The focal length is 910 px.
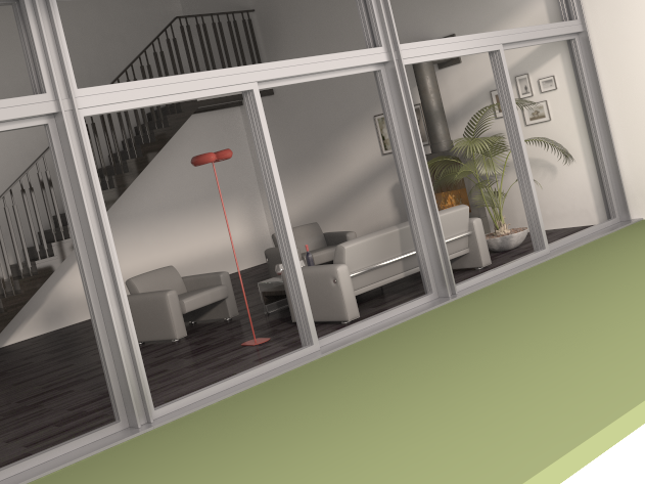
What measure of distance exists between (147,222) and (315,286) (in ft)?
20.5

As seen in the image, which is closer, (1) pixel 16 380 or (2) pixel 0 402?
(2) pixel 0 402

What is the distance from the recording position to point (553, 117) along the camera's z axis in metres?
10.8

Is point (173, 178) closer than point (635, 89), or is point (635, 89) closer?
point (635, 89)

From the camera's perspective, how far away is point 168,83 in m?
6.59

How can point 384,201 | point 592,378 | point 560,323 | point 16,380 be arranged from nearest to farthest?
point 592,378
point 560,323
point 16,380
point 384,201

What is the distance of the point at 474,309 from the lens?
24.9 ft

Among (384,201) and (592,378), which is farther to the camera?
(384,201)

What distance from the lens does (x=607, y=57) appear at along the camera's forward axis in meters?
10.1

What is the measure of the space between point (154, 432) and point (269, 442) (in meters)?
1.15

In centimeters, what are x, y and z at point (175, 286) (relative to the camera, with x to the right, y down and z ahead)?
(-166, 49, 1024)

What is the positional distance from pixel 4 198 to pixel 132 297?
9.88 feet

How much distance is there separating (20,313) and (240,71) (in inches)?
277

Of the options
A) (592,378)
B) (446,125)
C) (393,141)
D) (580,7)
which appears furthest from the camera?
(446,125)

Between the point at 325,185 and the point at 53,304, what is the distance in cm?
444

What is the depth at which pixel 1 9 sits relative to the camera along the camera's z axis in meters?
13.8

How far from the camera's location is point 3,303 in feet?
37.6

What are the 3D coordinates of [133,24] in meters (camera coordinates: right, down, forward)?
(-3.24, -3.72, 15.24)

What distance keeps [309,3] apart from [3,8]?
4.77 metres

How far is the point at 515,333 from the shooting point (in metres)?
6.46

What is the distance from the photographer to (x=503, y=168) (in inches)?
455

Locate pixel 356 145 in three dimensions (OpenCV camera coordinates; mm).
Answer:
(502, -1432, 13438)

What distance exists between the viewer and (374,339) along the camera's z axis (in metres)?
7.34
